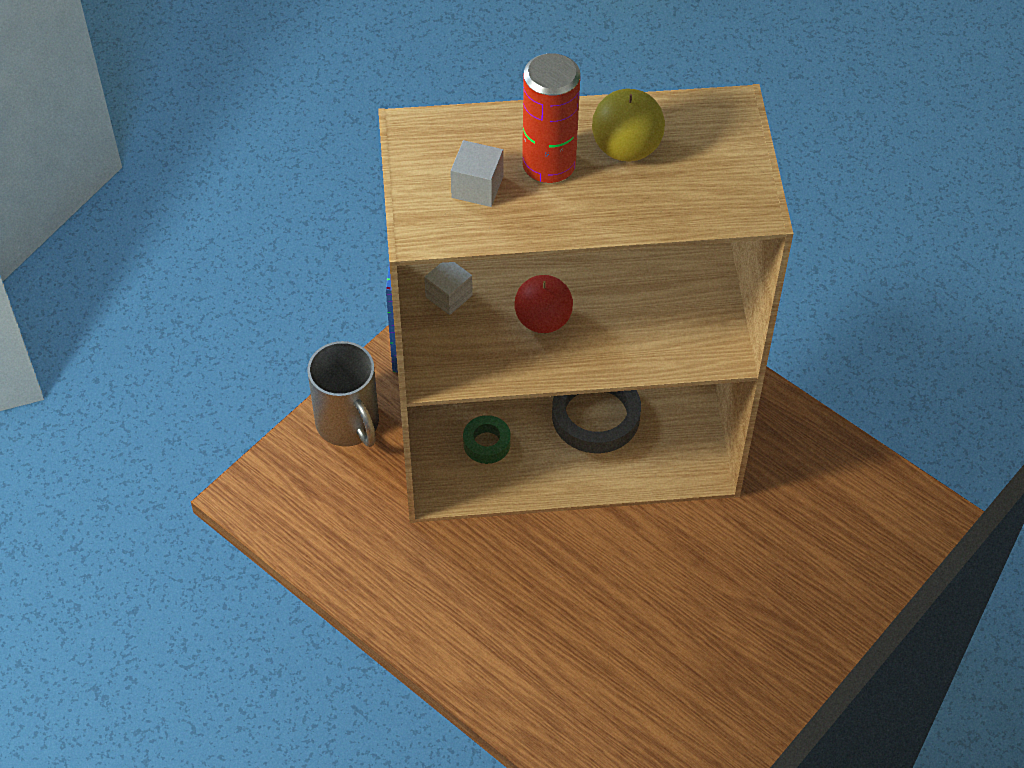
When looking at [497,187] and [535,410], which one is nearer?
[497,187]

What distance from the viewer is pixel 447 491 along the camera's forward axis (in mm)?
2227

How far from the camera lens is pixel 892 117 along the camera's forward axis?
364.3cm

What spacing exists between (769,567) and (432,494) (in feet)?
1.318

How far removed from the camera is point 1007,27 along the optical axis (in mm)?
3781

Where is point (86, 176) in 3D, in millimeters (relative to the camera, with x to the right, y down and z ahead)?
(-782, -381, 3469)

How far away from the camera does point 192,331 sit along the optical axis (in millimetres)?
3346

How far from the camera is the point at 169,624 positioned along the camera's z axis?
118.86 inches

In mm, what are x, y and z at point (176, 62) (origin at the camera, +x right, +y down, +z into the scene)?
(-660, -632, 3714)

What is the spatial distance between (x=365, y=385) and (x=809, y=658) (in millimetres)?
593

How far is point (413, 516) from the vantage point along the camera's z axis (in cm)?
219.8

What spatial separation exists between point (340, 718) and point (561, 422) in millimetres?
886

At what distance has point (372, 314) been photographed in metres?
3.369

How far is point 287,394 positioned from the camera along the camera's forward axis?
3.271 meters

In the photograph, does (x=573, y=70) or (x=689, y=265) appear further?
(x=689, y=265)

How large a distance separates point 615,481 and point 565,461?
65 millimetres

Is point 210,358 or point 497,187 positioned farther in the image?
point 210,358
